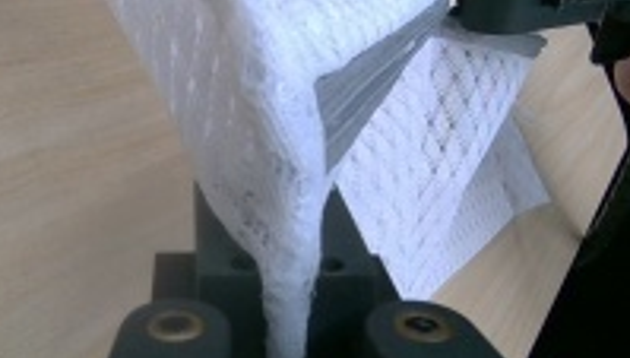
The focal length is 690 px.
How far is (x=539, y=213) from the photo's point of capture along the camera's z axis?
0.369 metres

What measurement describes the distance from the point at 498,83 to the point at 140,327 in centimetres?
17.1

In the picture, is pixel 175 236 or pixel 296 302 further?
pixel 175 236

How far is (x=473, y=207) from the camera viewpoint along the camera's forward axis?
0.297 meters

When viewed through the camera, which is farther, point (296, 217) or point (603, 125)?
point (603, 125)

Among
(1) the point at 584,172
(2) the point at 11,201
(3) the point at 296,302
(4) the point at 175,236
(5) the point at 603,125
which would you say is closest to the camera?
(3) the point at 296,302

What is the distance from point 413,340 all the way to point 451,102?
14.7 cm

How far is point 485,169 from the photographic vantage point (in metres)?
0.316

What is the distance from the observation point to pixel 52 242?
0.130 metres

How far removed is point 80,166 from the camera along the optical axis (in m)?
0.140

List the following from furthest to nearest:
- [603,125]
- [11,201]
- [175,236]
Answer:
1. [603,125]
2. [175,236]
3. [11,201]

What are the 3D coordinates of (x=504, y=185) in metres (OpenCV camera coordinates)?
(0.084, 0.003, 0.333)

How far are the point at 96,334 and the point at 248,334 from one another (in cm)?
6.4

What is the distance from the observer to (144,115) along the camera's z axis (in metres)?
0.159

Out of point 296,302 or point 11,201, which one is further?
point 11,201

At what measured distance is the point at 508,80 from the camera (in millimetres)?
221

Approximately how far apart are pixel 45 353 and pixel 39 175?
3.5 cm

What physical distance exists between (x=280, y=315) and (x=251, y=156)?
2.2 cm

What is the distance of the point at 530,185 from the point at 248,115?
11.58 inches

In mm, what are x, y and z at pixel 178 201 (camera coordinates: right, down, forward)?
(-33, 5, 162)

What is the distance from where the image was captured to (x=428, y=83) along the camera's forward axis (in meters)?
0.204

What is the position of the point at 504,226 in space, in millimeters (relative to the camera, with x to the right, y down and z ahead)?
(82, 21, 326)

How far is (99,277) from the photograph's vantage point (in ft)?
0.452
